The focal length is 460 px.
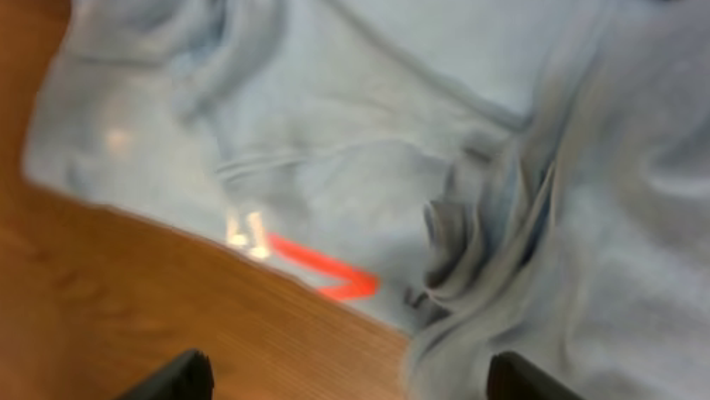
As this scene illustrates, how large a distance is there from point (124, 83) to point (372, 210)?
0.160m

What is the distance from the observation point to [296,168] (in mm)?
206

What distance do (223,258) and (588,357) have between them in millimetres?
182

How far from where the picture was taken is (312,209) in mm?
203

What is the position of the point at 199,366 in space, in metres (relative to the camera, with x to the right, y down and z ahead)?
(-0.030, 0.032, 0.087)

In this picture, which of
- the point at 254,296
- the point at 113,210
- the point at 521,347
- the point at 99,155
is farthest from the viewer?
the point at 113,210

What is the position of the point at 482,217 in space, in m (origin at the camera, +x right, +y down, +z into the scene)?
(0.049, 0.007, 0.177)

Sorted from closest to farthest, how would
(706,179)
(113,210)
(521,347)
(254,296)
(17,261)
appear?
(706,179), (521,347), (254,296), (113,210), (17,261)

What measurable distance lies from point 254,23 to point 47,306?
270mm

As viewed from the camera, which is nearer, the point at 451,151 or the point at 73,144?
the point at 451,151

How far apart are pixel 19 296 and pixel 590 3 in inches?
16.55

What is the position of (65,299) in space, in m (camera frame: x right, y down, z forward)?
(-0.209, 0.072, 0.323)

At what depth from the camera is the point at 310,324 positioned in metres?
0.231

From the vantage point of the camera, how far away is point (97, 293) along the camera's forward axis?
304mm

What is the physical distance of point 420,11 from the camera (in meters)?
0.190

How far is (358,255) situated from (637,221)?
0.105 meters

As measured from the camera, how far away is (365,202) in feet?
0.640

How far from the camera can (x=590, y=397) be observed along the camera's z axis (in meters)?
0.169

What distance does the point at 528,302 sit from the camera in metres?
0.170

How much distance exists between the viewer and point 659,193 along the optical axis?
0.521ft

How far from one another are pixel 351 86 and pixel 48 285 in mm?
280

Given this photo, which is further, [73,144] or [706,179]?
[73,144]

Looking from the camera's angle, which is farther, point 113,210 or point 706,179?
point 113,210
